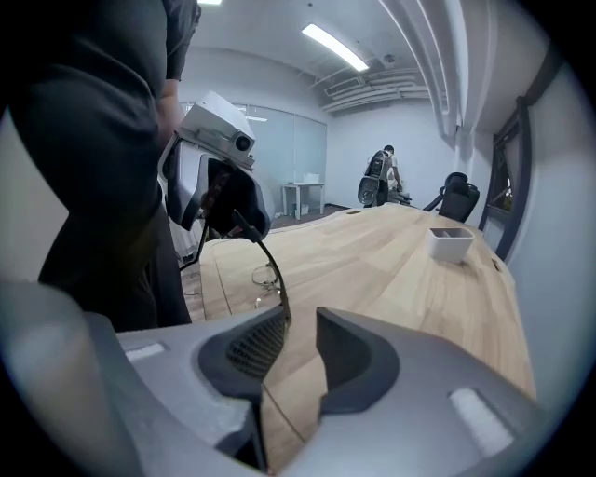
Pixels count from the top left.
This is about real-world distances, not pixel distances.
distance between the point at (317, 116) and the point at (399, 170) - 244 cm
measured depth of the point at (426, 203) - 220 cm
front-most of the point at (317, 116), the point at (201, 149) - The point at (201, 149)
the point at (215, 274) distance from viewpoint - 26 cm
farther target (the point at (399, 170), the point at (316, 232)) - The point at (399, 170)
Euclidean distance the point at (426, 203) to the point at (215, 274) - 344 cm
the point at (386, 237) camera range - 43 cm
